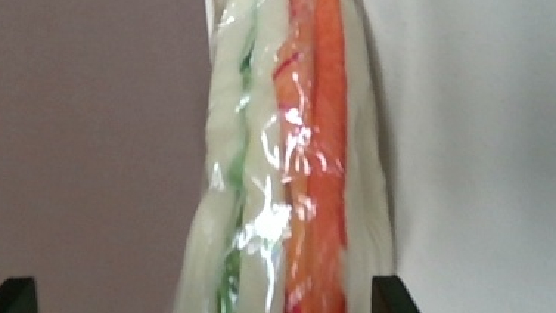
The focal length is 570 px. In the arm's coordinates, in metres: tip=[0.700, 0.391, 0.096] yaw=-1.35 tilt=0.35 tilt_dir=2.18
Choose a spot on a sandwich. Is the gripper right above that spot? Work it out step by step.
Sandwich: pixel (282, 174)
Where the gripper would land: (235, 243)
Offset right in the picture ≈ 0.011 m
Offset up in the picture ≈ 0.018 m
Picture right, in the arm's axes = (cos(yaw), sin(yaw)) = (cos(-1.35), sin(-1.35)) = (0.219, -0.976)
Picture up, in the arm's axes = (-sin(yaw), cos(yaw)) = (0.976, 0.219)
Move = offset right · picture right + offset up · picture up = 0.011 · (0.219, -0.976) + 0.018 · (0.976, 0.219) = (0.020, -0.007) m
New position = tip + move = (0.700, 0.391) + (0.020, -0.007) = (0.720, 0.384) m
Length of the move = √(0.020² + (-0.007)²) = 0.021 m
Lined up (within 0.02 m)? 0.021 ≥ 0.02, so no
